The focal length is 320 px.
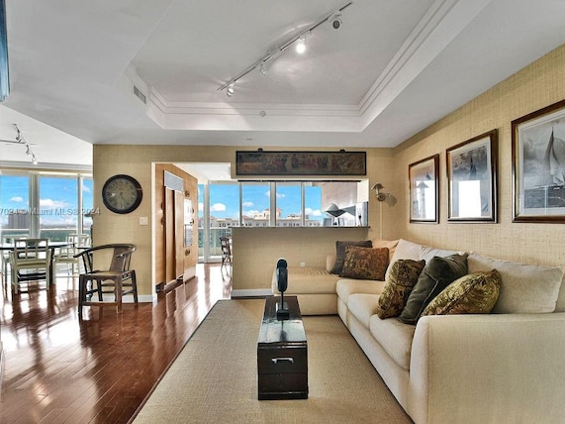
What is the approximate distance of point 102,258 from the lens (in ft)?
16.1

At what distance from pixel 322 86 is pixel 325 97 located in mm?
326

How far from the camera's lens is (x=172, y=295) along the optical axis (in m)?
5.32

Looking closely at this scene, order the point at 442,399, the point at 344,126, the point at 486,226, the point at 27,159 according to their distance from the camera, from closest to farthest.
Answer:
1. the point at 442,399
2. the point at 486,226
3. the point at 344,126
4. the point at 27,159

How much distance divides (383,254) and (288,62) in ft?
8.38

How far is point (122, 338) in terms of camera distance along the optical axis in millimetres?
3428

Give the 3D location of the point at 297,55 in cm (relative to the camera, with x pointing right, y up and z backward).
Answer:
(14, 146, -296)

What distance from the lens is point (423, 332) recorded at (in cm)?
177

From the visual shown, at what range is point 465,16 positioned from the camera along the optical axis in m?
1.92

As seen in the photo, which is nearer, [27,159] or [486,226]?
[486,226]

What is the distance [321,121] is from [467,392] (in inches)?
134

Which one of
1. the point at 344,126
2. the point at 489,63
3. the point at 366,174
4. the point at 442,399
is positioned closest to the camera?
the point at 442,399

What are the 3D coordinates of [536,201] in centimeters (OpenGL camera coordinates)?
(191, 8, -235)

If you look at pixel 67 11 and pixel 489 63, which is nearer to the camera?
pixel 67 11

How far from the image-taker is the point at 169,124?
13.5 feet

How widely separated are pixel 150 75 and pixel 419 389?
143 inches

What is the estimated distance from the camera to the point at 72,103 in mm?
3304

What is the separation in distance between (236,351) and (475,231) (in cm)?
259

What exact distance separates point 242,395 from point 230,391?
11 centimetres

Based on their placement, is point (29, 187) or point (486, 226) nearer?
point (486, 226)

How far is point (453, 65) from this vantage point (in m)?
2.43

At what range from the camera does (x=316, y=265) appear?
523 centimetres

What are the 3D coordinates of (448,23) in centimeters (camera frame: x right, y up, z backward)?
(111, 126, -210)
